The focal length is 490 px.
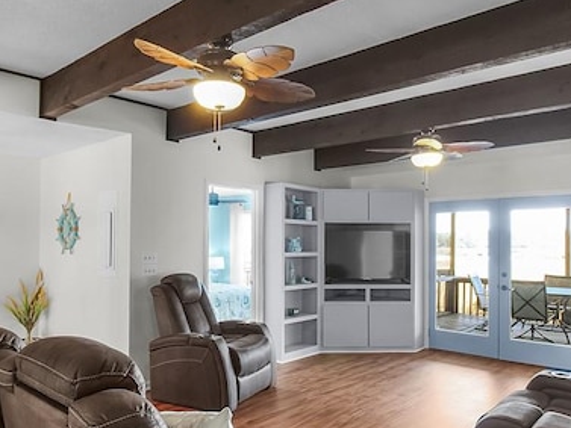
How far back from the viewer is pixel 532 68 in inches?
153

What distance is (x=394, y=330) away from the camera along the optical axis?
261 inches

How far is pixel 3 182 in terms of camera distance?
583 cm

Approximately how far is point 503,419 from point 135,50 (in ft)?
9.82

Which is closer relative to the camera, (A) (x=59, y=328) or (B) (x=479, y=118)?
(B) (x=479, y=118)

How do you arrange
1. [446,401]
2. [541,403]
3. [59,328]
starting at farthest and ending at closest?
[59,328] > [446,401] > [541,403]

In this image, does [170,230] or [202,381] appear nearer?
[202,381]

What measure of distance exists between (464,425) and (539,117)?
3321 millimetres

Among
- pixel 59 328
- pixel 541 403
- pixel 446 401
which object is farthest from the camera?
pixel 59 328

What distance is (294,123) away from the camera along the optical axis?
5.69m

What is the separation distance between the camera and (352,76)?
3647 mm

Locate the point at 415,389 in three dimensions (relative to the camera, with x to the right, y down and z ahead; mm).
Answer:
(1314, 1779, 4821)

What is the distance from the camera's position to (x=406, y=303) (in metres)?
6.66

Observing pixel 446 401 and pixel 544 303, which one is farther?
pixel 544 303

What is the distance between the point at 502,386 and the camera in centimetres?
499

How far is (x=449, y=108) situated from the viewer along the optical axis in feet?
14.5

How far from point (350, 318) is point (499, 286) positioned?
1.98 meters

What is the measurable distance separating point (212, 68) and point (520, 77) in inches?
104

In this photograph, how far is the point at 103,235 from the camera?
496 centimetres

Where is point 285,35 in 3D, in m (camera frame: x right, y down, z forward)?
(0.00, -1.19, 3.35)

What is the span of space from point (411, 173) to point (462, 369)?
111 inches

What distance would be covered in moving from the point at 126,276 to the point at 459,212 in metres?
4.50

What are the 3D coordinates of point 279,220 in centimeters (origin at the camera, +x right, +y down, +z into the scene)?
(-8, 9, 615)
